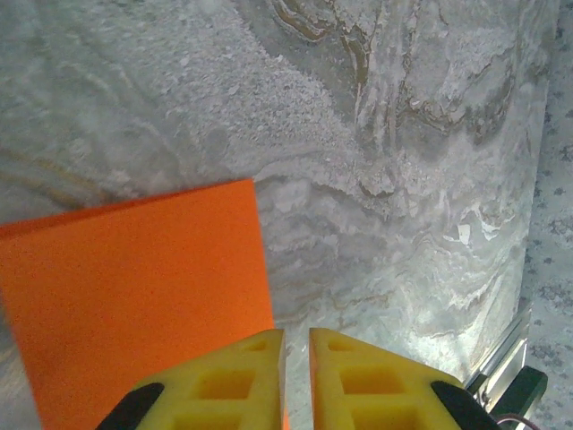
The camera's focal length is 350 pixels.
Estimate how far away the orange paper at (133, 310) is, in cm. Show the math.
Actual span ≈ 9.7 cm
Edge pixels: (13, 333), (267, 285)
Span in the image = √((267 - 13)² + (333 - 285)²) = 258 px
Depth = focal length × actual span / span in the image = 350 × 9.7 / 258 = 13.2 cm
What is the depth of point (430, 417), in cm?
5.4
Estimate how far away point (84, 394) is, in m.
0.119
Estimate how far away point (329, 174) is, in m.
0.195
